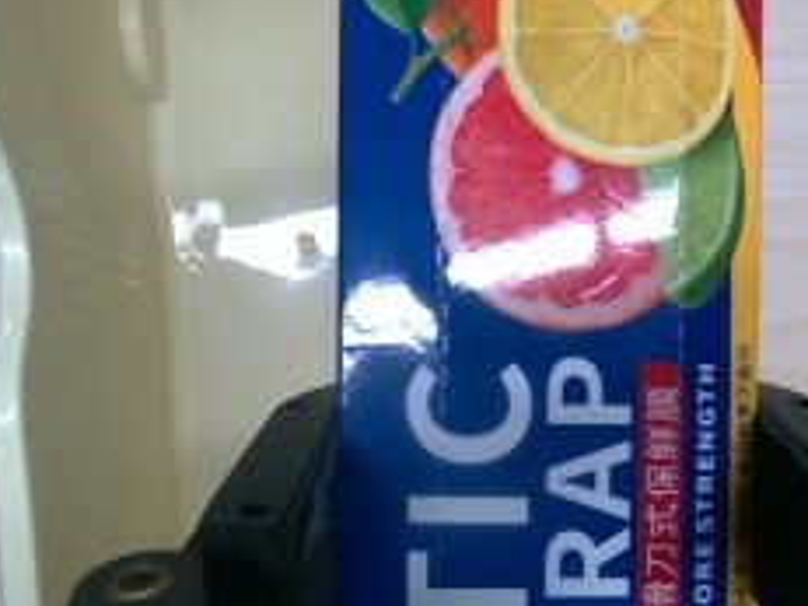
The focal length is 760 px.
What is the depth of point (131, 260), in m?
0.32
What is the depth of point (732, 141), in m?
0.09
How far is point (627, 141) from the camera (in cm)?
9.0
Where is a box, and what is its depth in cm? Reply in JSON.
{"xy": [554, 92], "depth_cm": 8.9}
